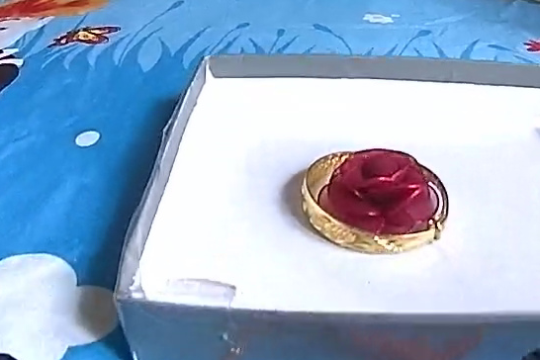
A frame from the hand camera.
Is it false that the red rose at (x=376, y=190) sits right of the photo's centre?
no
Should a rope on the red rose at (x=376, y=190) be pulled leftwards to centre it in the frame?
yes
